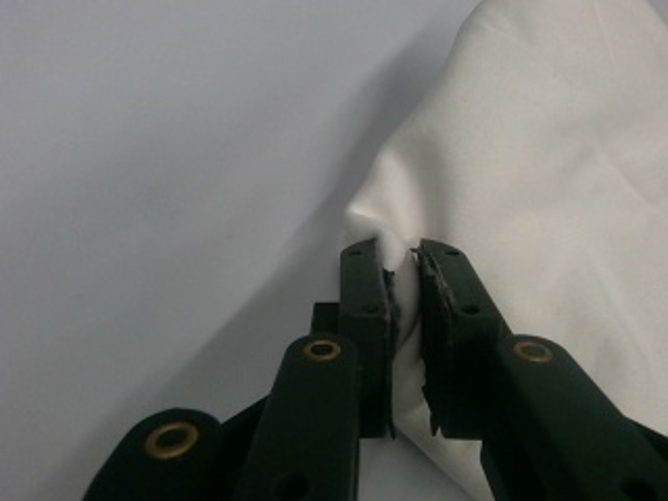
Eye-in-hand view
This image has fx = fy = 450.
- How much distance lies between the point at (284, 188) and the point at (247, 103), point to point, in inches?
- Somewhere around 1.3 in.
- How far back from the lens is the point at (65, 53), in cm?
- It's about 13.9 cm away.
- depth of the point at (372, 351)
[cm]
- I'd estimate 7.6 cm.
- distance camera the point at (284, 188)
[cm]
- I'd say 13.3 cm.
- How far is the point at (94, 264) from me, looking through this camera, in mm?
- It's 113 mm away.
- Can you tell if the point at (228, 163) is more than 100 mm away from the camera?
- Yes
